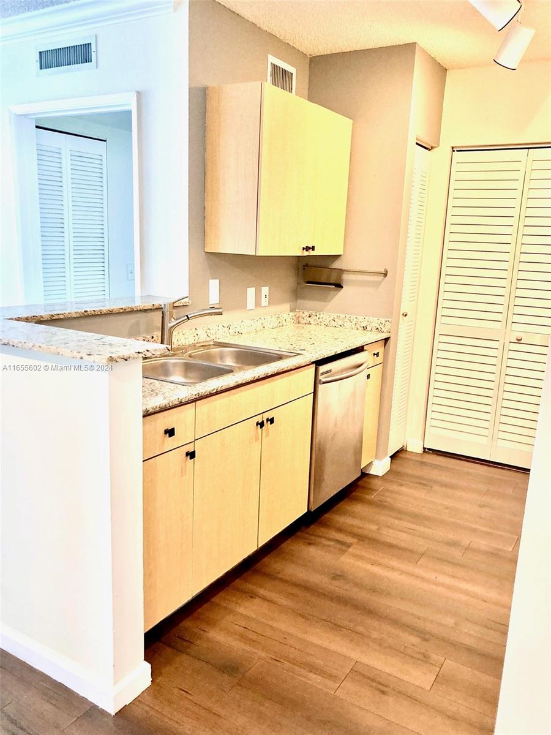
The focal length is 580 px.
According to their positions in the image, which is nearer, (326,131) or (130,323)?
(130,323)

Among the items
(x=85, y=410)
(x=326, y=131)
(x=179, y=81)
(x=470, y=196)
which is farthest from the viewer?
(x=470, y=196)

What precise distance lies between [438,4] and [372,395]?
2.09 m

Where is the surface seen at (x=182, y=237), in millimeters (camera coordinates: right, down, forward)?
(-466, -647, 2920)

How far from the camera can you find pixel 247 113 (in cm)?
275

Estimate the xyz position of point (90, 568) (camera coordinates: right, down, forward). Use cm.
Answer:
(-56, 61, 178)

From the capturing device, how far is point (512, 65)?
2.79 metres

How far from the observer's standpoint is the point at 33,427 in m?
1.82

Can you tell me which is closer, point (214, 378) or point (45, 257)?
point (214, 378)

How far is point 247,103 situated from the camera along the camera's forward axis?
2.74m

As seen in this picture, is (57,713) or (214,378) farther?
(214,378)

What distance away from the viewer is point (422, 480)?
148 inches

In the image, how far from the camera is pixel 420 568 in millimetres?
2750

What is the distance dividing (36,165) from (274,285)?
171cm

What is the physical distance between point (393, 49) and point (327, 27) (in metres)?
0.49

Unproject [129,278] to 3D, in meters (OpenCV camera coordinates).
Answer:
(-1.27, -0.77, 5.08)

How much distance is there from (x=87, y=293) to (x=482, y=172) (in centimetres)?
303

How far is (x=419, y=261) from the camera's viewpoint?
4051 mm

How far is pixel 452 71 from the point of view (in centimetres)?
378

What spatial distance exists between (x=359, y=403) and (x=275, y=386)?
954mm

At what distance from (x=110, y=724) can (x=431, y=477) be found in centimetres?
258

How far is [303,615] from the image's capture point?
2346 millimetres

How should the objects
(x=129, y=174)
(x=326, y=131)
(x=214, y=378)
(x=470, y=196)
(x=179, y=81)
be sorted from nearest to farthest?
(x=214, y=378)
(x=179, y=81)
(x=326, y=131)
(x=470, y=196)
(x=129, y=174)
